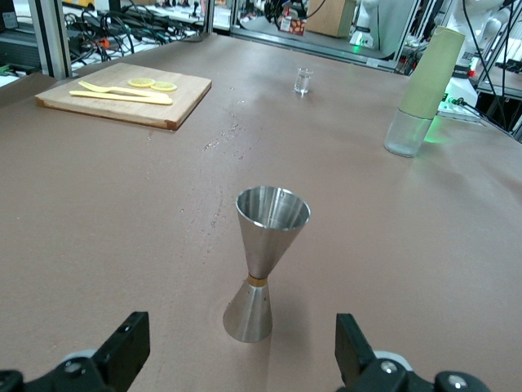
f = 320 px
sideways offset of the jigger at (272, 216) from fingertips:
1.7 centimetres to the right
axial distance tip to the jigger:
5.8 centimetres
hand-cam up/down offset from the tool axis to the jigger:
4.6 centimetres up
